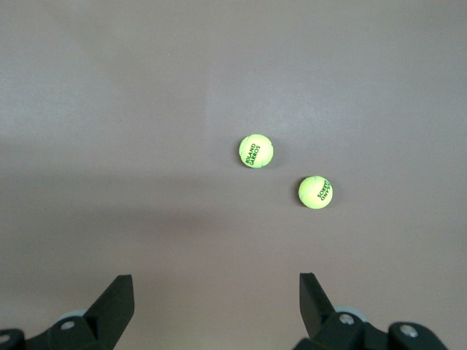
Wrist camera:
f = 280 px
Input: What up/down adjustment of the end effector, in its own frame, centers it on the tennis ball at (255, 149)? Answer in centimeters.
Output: 6.6 cm up.
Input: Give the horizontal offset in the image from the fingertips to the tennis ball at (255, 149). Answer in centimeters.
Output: 5.4 cm right.
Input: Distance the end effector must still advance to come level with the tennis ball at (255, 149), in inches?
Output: 15.4 in.
